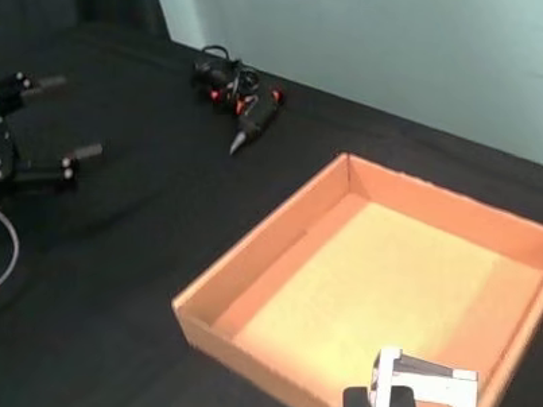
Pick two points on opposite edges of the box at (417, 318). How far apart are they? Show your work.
Physical size ≈ 20.2 cm
Endpoints: (249, 232), (515, 368)
Size in the image = √((515 - 249)² + (368 - 232)²) = 299 px
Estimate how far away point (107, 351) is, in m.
0.366
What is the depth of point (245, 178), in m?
0.508
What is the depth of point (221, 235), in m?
0.449
